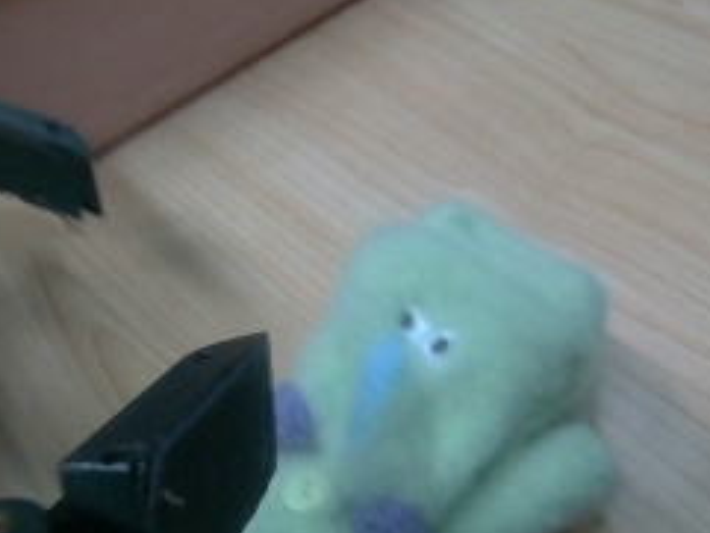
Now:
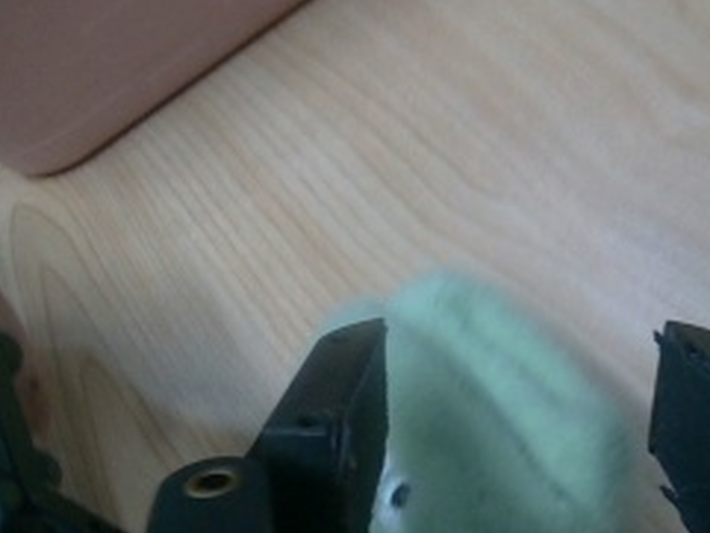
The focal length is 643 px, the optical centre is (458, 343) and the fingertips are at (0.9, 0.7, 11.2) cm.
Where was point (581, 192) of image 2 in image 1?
[527, 180]
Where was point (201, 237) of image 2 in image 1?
[200, 227]
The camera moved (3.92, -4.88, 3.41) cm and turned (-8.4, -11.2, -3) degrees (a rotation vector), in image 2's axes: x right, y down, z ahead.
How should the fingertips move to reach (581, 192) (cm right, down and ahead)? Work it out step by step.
Match in image 1: (527, 180)
Lens distortion: small
Without the rotation = (527, 180) rotated by (8.4, 11.2, 3) degrees = (678, 73)
Parallax in y = 73 - 192 = -119 px
Pixels from centre = 73 - 343 = -270 px
Depth = (focal length * move down - pixels from centre * move ahead) / parallax = (643 * (-4.88) - (-270) * 3.41) / (-119) = (-3137.84 - (-920.7)) / (-119) = -2217.14 / (-119) = 18.6 cm
Right of the camera = (x - centre x) * depth / focal length = (581 - 458) * 18.6 / 643 = 3.6 cm
Down from the camera = (y - centre y) * depth / focal length = (192 - 343) * 18.6 / 643 = -4.4 cm
From the fingertips = (right, down, depth) - fingertips = (3.6, -4.4, 18.6) - (0.9, 0.7, 11.2) = (2.7, -5.1, 7.4) cm
Between the fingers? no
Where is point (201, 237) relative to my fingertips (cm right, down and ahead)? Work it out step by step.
Match in image 1: (200, 227)
Lens distortion: small
Without the rotation = (200, 227) rotated by (8.4, 11.2, 3) degrees = (339, 126)
Parallax in x = 339 - 201 = 138 px
Pixels from centre = 339 - 458 = -119 px
Depth = (focal length * move right - pixels from centre * move ahead) / parallax = (643 * 3.92 - (-119) * 3.41) / 138 = (2520.56 - (-405.79)) / 138 = 2926.35 / 138 = 21.2 cm
Right of the camera = (x - centre x) * depth / focal length = (201 - 458) * 21.2 / 643 = -8.5 cm
Down from the camera = (y - centre y) * depth / focal length = (237 - 343) * 21.2 / 643 = -3.5 cm
From the fingertips = (right, down, depth) - fingertips = (-8.5, -3.5, 21.2) - (0.9, 0.7, 11.2) = (-9.4, -4.2, 10.0) cm
Between the fingers? no
